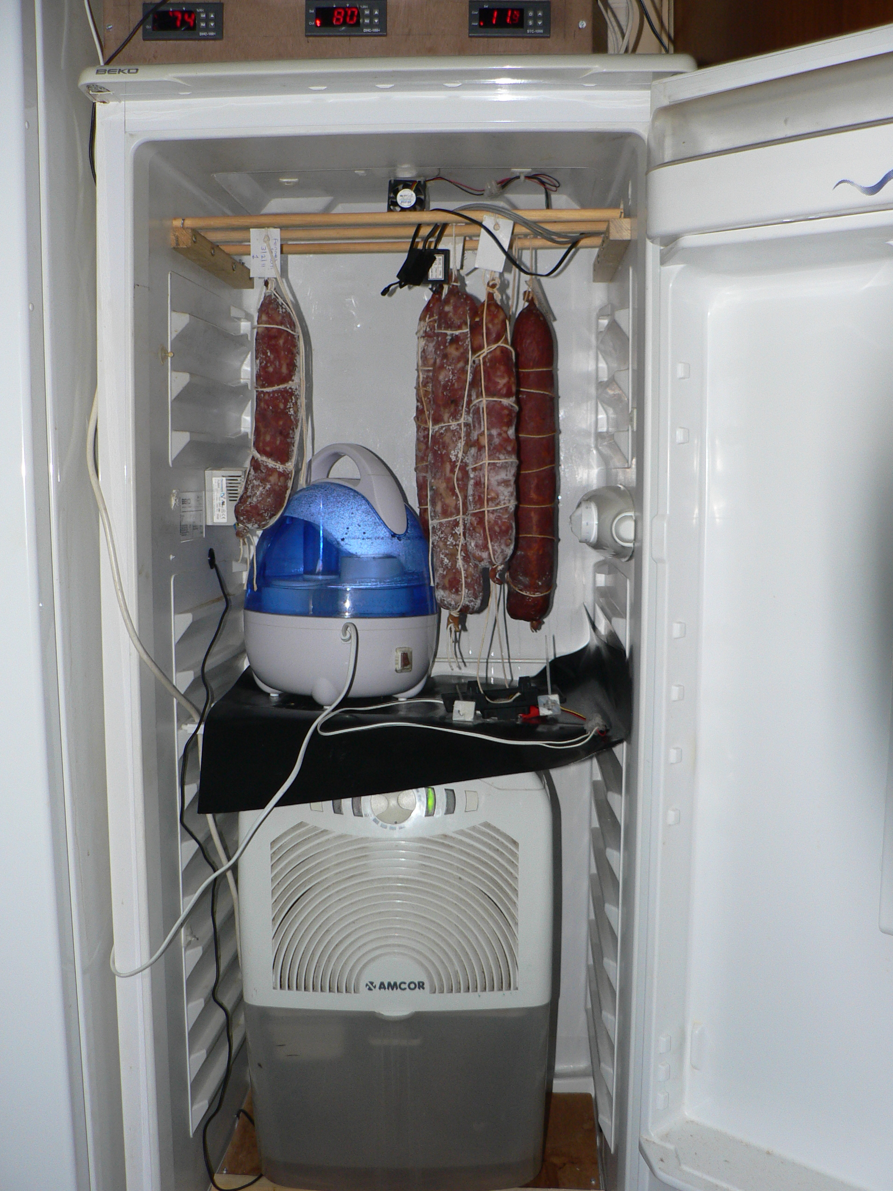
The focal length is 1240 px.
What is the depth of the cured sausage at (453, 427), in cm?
134.6
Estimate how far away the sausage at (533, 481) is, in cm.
144.0
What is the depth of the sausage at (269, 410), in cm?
126.9
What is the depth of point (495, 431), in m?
1.25
